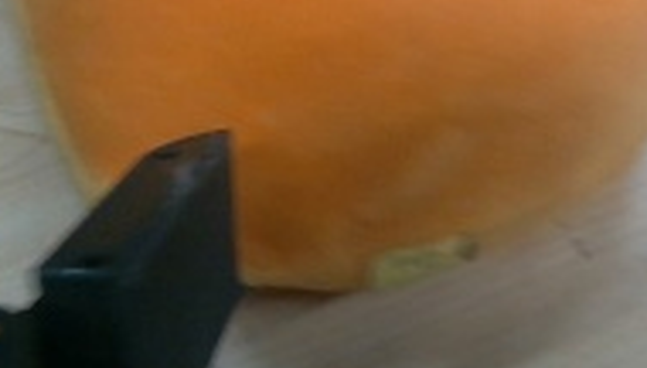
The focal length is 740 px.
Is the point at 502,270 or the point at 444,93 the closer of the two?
the point at 444,93

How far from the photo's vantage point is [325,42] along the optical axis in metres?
0.118

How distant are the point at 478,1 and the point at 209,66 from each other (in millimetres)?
45

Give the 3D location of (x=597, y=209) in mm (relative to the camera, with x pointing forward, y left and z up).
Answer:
(175, -67, -6)

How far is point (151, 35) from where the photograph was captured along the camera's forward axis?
0.414 ft

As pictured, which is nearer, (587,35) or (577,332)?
(587,35)

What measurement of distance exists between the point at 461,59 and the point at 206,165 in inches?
1.85

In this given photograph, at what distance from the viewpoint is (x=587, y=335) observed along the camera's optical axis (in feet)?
0.531

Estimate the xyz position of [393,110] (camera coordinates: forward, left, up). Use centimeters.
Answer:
(12.1, -1.2, 1.2)

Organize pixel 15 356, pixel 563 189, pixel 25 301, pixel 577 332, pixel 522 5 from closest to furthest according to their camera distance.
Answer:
1. pixel 15 356
2. pixel 522 5
3. pixel 563 189
4. pixel 577 332
5. pixel 25 301

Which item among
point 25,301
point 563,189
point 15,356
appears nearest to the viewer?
point 15,356

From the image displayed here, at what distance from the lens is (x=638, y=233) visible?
170mm

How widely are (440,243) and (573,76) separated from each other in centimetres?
3.9

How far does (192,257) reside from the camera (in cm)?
8.6

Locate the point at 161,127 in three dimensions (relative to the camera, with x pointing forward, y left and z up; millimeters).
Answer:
(115, 24, 9)

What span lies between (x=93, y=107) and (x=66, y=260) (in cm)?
5.4

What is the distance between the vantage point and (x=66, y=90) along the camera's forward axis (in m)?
0.122

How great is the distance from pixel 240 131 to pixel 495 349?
0.270 feet

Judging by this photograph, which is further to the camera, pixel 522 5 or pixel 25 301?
pixel 25 301

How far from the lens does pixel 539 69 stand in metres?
0.118

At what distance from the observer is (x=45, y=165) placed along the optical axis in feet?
0.677

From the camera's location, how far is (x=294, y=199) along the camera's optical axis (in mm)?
124

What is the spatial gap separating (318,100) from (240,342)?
0.247 ft
